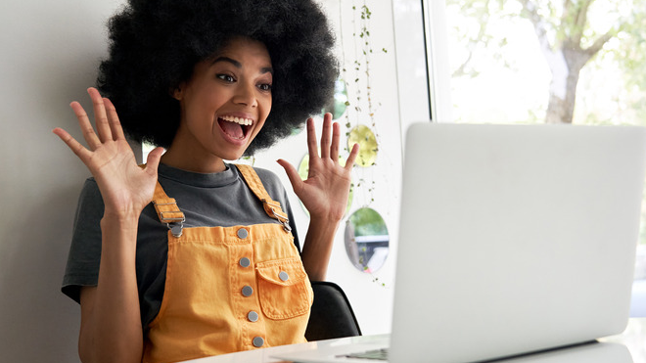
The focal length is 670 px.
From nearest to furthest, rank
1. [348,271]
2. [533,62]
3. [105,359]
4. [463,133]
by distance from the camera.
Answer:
[463,133] < [105,359] < [348,271] < [533,62]

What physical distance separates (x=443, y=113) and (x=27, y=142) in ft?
6.94

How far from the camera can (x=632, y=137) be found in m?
0.83

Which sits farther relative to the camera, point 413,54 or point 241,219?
point 413,54

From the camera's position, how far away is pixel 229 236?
56.0 inches

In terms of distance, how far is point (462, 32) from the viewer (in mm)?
3175

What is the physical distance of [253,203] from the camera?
1.64 meters

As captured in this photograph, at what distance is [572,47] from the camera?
3030 mm

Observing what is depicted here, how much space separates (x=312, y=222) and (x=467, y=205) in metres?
1.03

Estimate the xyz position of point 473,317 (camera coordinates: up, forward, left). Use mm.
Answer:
(-149, 729, -164)

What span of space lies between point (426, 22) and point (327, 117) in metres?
1.57

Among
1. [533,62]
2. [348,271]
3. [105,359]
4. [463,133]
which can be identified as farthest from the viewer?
[533,62]

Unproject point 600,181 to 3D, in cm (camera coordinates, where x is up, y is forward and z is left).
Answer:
(0, 81, -34)

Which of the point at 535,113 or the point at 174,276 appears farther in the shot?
the point at 535,113

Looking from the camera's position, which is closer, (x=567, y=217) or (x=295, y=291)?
(x=567, y=217)

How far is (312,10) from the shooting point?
174 centimetres

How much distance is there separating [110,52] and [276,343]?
764 mm

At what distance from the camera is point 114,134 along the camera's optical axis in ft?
4.36

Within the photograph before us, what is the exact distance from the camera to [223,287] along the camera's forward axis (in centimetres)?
138

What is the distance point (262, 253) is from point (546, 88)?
2.07m

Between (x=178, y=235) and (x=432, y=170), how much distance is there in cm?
82

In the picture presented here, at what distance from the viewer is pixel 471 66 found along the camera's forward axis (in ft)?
10.4

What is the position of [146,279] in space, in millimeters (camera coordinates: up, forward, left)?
(-202, 1389, 365)
